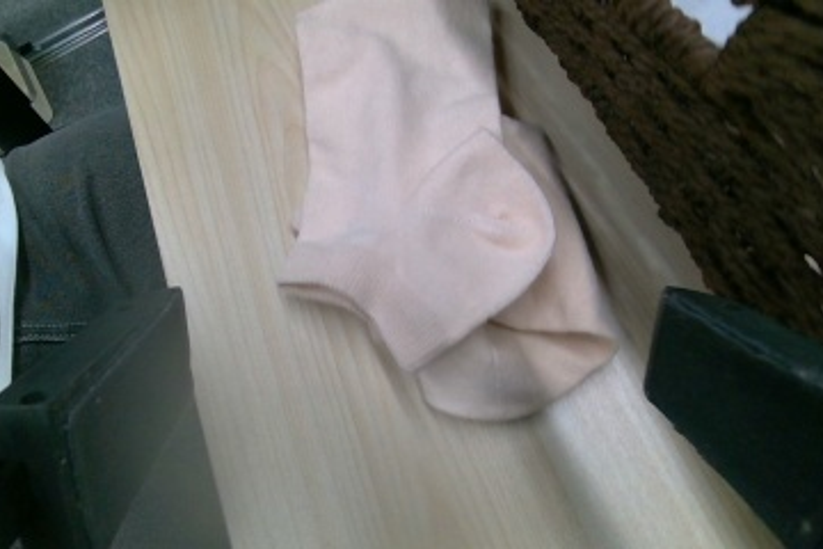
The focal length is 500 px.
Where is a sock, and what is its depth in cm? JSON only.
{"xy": [424, 243], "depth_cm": 16.1}
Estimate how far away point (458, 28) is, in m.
0.202
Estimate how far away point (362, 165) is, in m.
0.189
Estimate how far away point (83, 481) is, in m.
0.060
